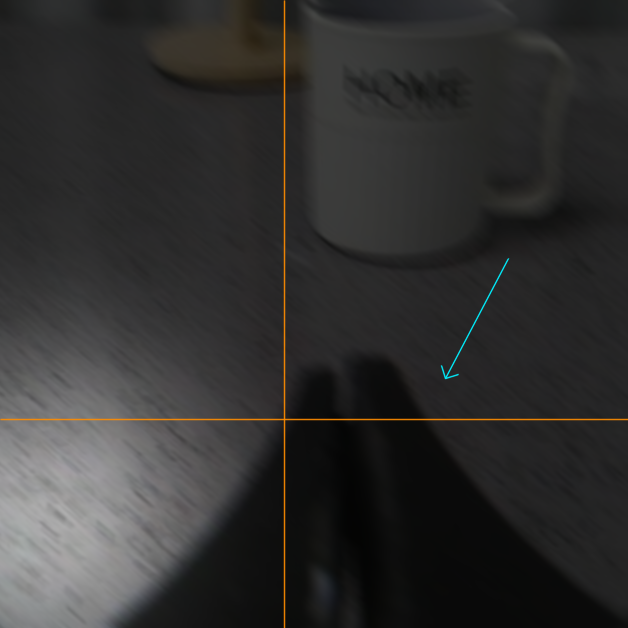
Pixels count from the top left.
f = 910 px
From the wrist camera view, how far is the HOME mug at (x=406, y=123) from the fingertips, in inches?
8.8 inches
